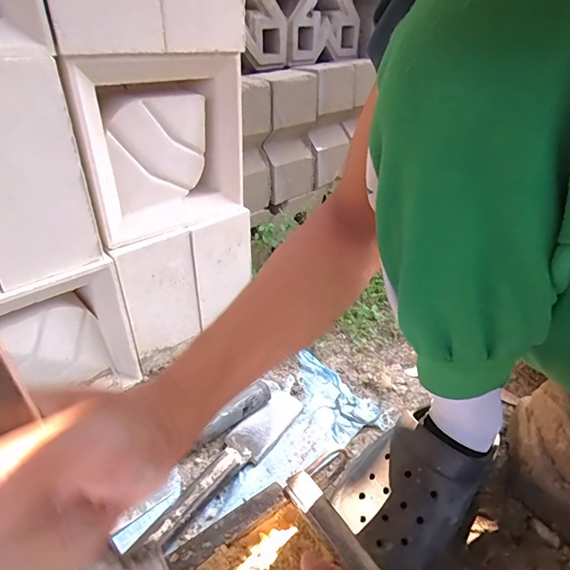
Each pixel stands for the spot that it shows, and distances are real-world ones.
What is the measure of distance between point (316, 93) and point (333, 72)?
0.053 m

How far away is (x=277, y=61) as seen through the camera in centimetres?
69.5

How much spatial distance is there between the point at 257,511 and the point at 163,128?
0.416 meters

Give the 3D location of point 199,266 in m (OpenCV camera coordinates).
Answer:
(-0.123, -0.026, 0.565)

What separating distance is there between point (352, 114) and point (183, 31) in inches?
16.77

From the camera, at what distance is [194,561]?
289 millimetres

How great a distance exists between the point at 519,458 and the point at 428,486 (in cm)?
15.3

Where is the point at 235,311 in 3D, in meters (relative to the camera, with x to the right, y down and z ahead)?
(-0.034, 0.018, 0.270)

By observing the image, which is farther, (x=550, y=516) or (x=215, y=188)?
(x=215, y=188)

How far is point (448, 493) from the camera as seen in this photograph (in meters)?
0.383

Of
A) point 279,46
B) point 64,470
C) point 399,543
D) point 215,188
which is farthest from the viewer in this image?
point 279,46

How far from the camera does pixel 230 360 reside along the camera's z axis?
24.2 cm

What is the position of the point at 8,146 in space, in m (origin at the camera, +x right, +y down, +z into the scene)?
(-0.242, -0.122, 0.345)

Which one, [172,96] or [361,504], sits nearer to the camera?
[361,504]

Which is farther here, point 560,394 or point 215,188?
point 215,188

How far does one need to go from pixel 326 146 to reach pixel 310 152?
0.037m

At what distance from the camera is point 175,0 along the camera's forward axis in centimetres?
40.0

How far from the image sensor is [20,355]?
16.84 inches

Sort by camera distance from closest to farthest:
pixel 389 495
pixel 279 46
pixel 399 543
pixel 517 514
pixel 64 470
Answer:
pixel 64 470 < pixel 399 543 < pixel 389 495 < pixel 517 514 < pixel 279 46

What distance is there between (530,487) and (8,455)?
1.638 feet

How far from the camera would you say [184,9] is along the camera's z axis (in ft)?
1.344

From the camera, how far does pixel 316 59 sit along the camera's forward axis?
0.748 m

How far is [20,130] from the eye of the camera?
0.348m
